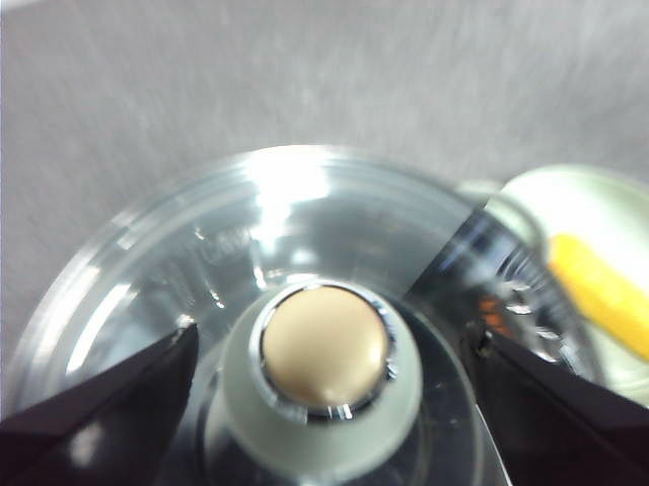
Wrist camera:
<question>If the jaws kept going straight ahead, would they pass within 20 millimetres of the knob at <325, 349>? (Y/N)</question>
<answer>Y</answer>
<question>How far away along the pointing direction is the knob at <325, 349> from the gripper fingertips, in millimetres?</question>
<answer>Roughly 6 millimetres</answer>
